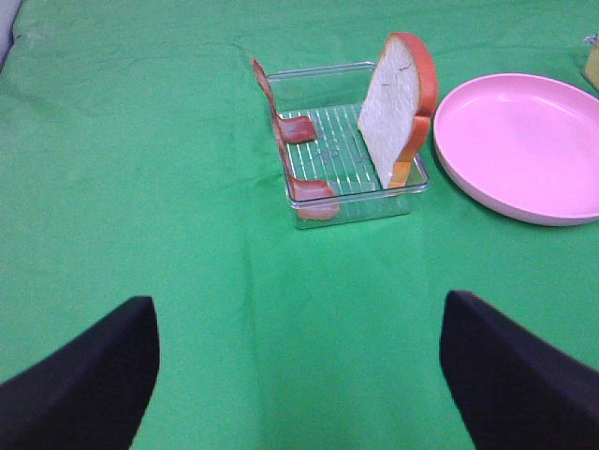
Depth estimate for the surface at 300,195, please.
Approximately 18.5 inches.
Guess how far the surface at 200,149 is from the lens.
Approximately 20.4 inches.
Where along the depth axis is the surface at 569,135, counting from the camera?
Approximately 20.6 inches.
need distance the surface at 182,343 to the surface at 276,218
Approximately 5.8 inches.
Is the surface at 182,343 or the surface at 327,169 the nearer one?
The surface at 182,343.
